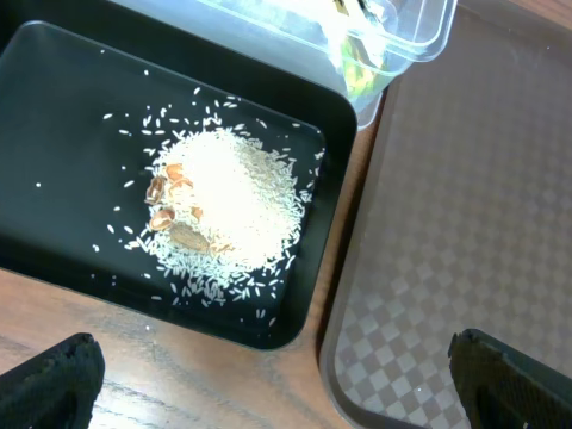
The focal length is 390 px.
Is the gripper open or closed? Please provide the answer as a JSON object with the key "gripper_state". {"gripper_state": "open"}
Length of the straight line joining the spot at (416,235) and the spot at (487,327)? (in meters) 0.091 m
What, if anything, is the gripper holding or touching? Nothing
Quick one: the spot at (30,252) nearer the lens than the large brown serving tray at (521,190)? Return a boolean. True
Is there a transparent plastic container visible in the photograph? Yes, a transparent plastic container is visible.
What distance separates the yellow-green wrapper at (360,60) from the camera? (in meters) 0.250 m
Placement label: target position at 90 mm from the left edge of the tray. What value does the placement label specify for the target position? 90 mm
